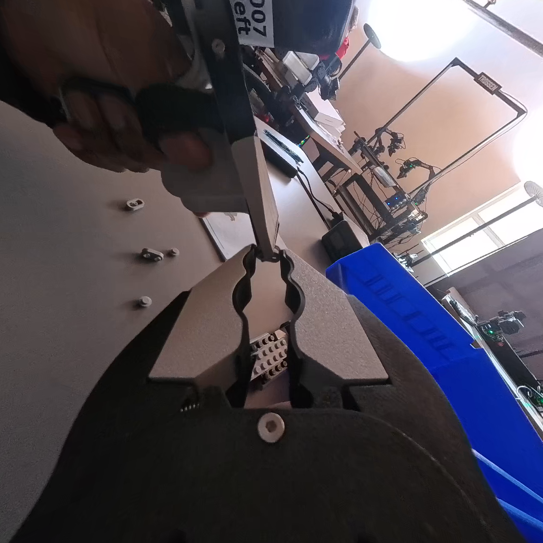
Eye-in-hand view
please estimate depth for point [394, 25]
3.46 m.
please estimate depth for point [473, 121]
2.90 m.
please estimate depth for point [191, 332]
0.08 m.
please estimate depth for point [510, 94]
2.71 m.
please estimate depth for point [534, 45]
2.48 m.
